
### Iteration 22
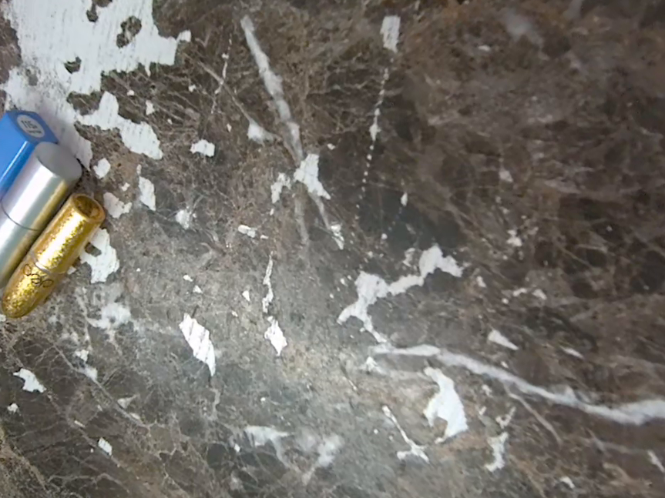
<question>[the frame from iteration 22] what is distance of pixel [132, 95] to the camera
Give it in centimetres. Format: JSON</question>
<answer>{"value_cm": 21.7}</answer>
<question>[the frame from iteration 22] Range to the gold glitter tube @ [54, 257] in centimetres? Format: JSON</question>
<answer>{"value_cm": 22.4}</answer>

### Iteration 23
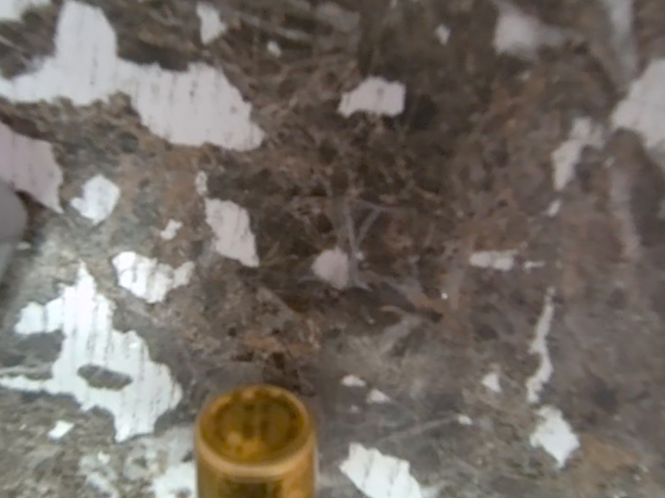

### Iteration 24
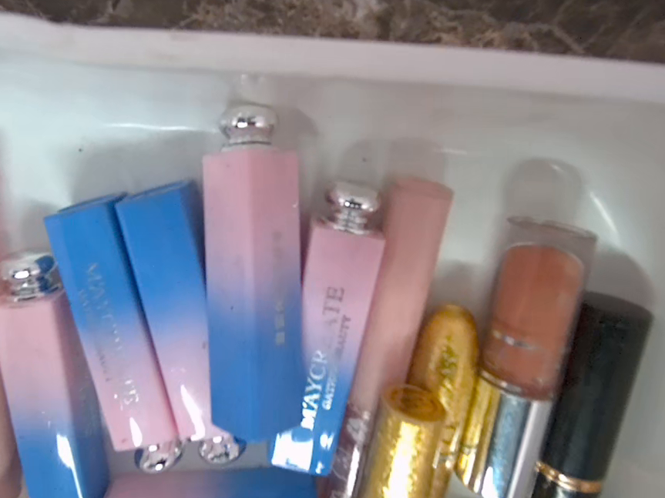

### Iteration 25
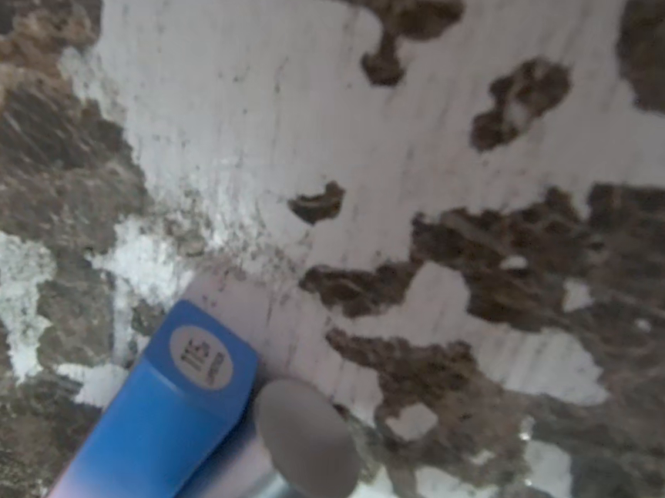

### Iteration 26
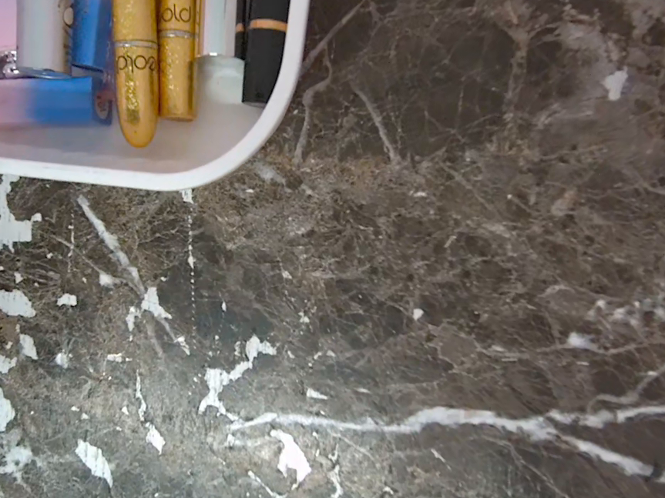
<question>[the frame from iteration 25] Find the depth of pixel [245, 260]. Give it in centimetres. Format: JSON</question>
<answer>{"value_cm": 9.5}</answer>
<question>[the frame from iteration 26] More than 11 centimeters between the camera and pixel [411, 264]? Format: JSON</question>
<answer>{"value": true}</answer>
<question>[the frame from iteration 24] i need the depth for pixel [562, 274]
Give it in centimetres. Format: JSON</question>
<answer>{"value_cm": 14.9}</answer>
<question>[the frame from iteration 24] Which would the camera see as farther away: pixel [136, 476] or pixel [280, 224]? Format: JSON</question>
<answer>{"value": "pixel [136, 476]"}</answer>
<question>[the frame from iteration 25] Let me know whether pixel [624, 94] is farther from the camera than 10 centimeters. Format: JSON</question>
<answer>{"value": false}</answer>
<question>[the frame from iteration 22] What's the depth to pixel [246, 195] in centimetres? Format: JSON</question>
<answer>{"value_cm": 21.4}</answer>
